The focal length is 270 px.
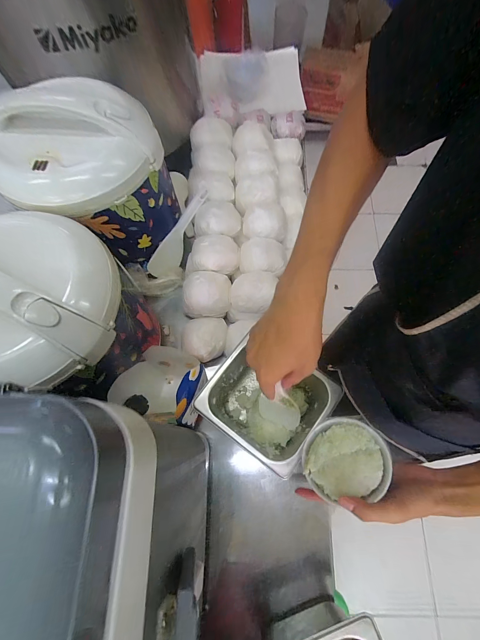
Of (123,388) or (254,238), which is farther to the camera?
(254,238)

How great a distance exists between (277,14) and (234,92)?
1.805 metres

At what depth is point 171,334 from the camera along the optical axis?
0.536 m

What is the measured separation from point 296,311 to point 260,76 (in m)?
0.946

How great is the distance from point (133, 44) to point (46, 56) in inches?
5.56

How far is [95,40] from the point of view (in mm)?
488

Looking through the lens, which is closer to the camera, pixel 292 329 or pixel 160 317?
pixel 292 329

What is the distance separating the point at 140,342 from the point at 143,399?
0.093 m

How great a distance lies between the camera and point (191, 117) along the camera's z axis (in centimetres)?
69.6

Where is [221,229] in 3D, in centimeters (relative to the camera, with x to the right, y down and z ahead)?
(-3.5, -16.5, 53.5)

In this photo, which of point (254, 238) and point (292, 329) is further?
point (254, 238)

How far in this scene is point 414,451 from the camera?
0.462 metres

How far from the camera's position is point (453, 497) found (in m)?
0.260

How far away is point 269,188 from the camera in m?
0.580

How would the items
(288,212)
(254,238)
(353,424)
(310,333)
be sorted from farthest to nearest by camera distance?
(288,212), (254,238), (353,424), (310,333)

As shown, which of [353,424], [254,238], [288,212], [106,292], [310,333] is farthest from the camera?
[288,212]

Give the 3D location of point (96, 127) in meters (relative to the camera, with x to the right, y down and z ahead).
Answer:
(-0.199, -0.263, 0.417)

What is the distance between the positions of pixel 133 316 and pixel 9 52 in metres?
0.511

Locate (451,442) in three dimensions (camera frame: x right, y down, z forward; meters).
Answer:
(0.338, 0.198, 0.393)

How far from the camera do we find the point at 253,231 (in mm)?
539

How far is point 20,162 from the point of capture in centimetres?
39.9

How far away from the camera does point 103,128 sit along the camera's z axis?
0.418m

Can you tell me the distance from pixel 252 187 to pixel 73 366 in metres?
0.466
